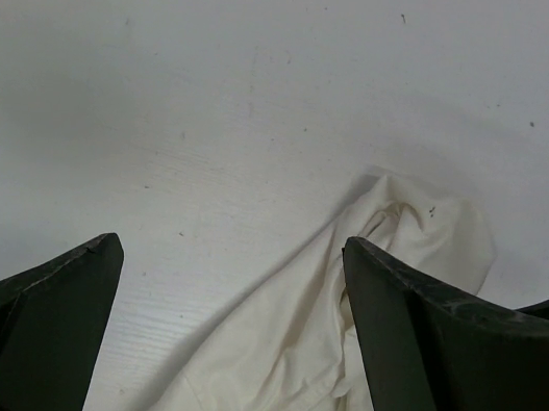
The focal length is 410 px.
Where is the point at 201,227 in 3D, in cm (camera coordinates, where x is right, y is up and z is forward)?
(-6.1, -1.8, 34.0)

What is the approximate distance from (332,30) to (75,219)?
285 mm

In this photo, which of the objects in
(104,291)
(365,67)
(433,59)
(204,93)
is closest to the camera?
(104,291)

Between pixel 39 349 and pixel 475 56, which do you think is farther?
pixel 475 56

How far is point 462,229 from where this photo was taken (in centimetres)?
36.8

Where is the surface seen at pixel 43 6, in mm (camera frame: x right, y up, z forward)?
(-174, 150, 291)

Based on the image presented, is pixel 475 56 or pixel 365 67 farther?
pixel 475 56

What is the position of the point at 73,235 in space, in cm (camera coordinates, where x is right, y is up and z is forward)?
(-15.3, -2.3, 30.1)

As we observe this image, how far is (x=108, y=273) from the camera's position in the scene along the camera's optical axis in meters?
0.136

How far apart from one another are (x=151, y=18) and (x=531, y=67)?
0.432 metres

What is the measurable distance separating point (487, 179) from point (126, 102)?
384mm

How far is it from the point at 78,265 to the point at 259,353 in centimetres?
25.8

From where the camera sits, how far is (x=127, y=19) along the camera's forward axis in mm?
315

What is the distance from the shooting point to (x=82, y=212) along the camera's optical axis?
30.3 cm

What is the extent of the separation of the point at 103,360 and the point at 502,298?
419 mm

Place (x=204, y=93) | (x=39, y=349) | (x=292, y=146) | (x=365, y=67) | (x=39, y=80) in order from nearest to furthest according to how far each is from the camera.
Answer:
(x=39, y=349) < (x=39, y=80) < (x=204, y=93) < (x=292, y=146) < (x=365, y=67)

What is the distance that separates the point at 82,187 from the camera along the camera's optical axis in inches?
11.94

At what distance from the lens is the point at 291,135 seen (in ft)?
1.218

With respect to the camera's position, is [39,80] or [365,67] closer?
[39,80]

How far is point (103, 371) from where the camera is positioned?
30.9 centimetres

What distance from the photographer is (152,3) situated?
12.72 inches

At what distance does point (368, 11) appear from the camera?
0.403 meters

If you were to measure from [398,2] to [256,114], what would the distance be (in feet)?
0.650
